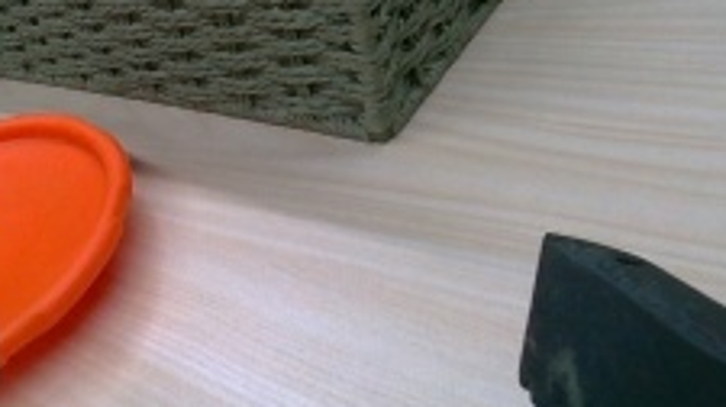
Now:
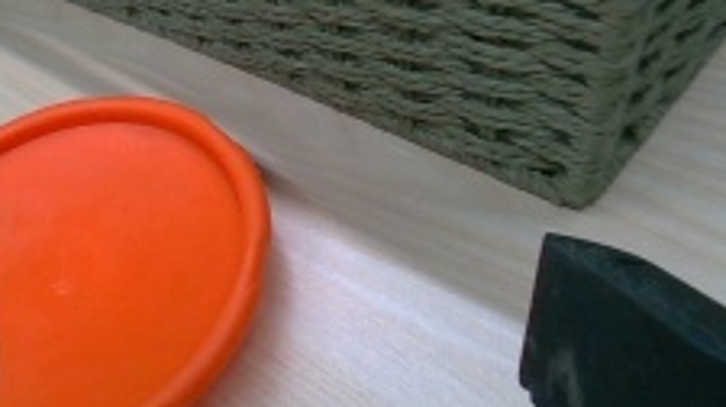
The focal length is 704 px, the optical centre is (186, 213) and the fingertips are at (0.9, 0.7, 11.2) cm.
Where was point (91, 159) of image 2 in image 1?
out of view
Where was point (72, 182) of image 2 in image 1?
out of view
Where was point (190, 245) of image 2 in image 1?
[69, 216]
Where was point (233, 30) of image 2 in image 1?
[105, 58]
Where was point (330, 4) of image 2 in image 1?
[168, 11]
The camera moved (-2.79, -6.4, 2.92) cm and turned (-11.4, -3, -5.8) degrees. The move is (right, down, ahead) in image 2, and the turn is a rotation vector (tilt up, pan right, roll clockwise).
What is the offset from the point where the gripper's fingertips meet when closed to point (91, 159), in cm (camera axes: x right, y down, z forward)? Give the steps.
Same point in image 1: out of view, so can't triangulate
Depth by eye ≈ 26.2 cm
Right of the camera = (x - centre x) * depth / focal length = (91 - 186) * 26.2 / 704 = -3.5 cm
Down from the camera = (y - centre y) * depth / focal length = (159 - 213) * 26.2 / 704 = -2.0 cm
From the fingertips = (right, down, depth) - fingertips = (-3.5, -2.0, 26.2) - (0.9, 0.7, 11.2) = (-4.4, -2.7, 15.0) cm
Would closing now pinch that exact spot? no
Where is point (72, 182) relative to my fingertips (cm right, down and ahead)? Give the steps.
Same point in image 1: out of view, so can't triangulate
Depth by eye ≈ 26.0 cm
Right of the camera = (x - centre x) * depth / focal length = (72 - 186) * 26.0 / 704 = -4.2 cm
Down from the camera = (y - centre y) * depth / focal length = (182 - 213) * 26.0 / 704 = -1.1 cm
From the fingertips = (right, down, depth) - fingertips = (-4.2, -1.1, 26.0) - (0.9, 0.7, 11.2) = (-5.1, -1.8, 14.8) cm
Would closing now pinch that exact spot? no
